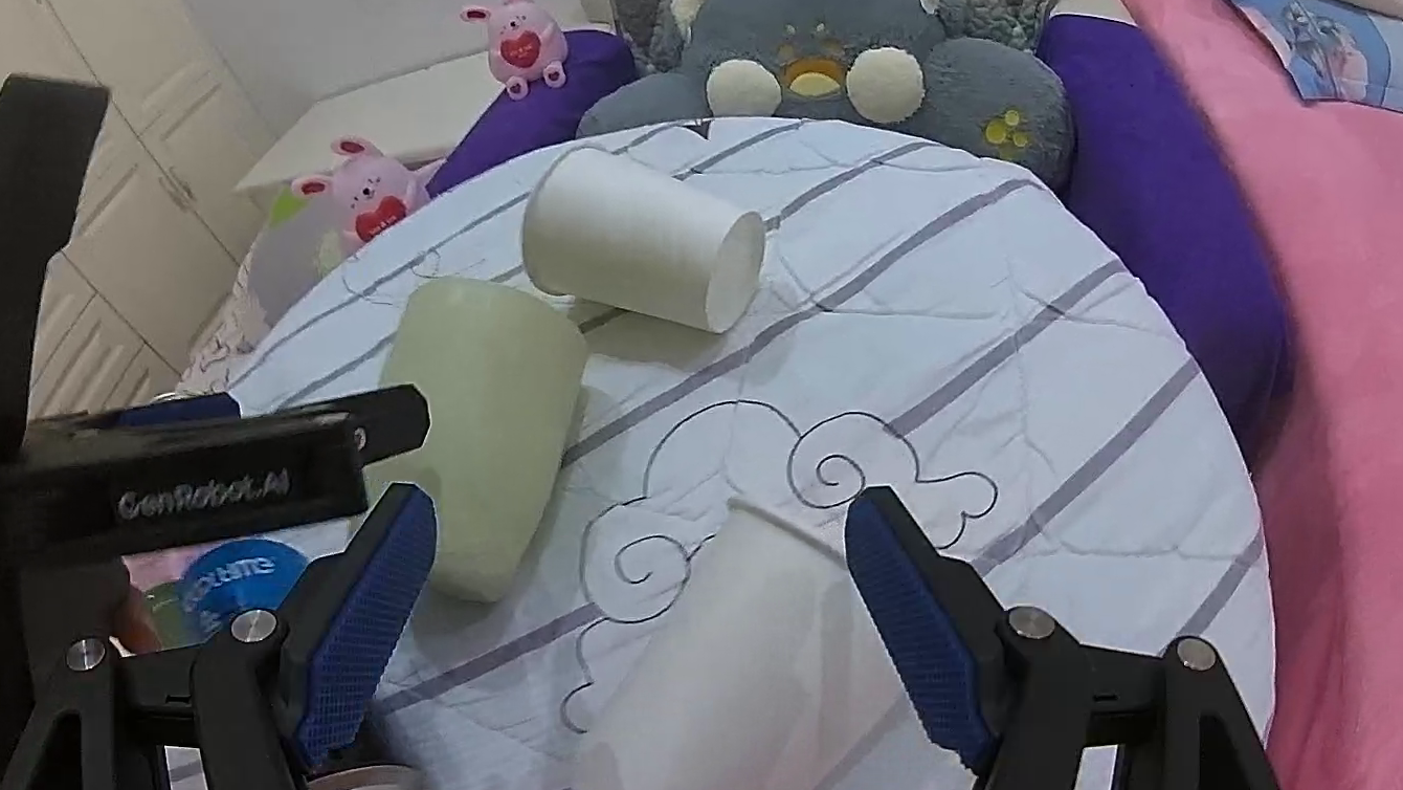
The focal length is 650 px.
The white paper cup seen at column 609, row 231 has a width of 6 cm.
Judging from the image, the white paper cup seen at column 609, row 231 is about 10 cm long.
